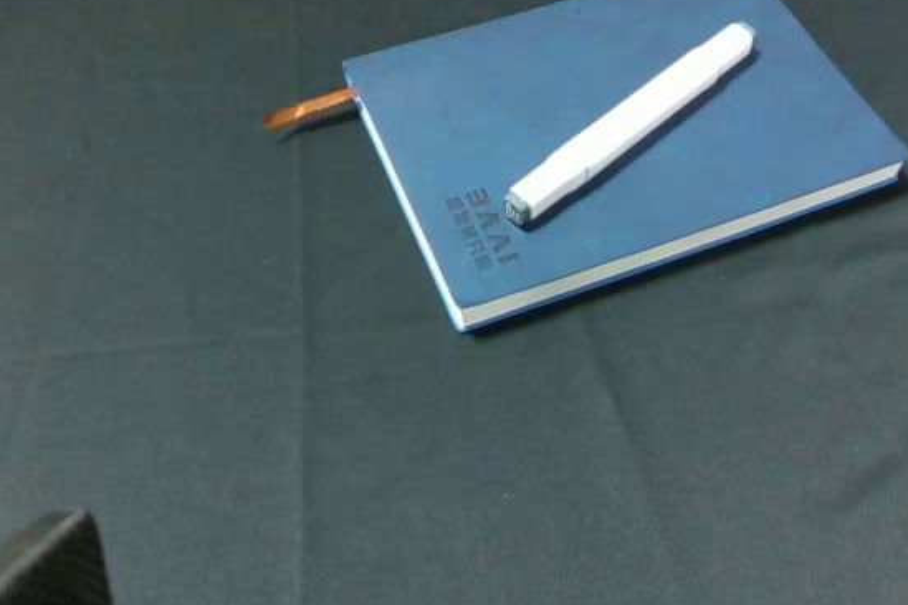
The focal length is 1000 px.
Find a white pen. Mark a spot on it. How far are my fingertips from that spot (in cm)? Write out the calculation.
Where the fingertips would meet: at (510, 568), depth ≈ 12.4 cm
White pen: at (629, 123), depth ≈ 42.4 cm
Ahead = object depth - fingertip depth = 42.4 - 12.4 = 30.0 cm
Right of the fingertips ≈ 5.8 cm
Down from the fingertips ≈ -11.5 cm
Total distance = √(ahead² + right² + down²) = √(30.0² + 5.8² + (-11.5)²) = 32.6 cm
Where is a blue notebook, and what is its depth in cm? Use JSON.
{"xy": [806, 111], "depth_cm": 44.1}
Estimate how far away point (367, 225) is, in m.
0.43
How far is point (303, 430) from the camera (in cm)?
37.6
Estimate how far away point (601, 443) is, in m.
0.37
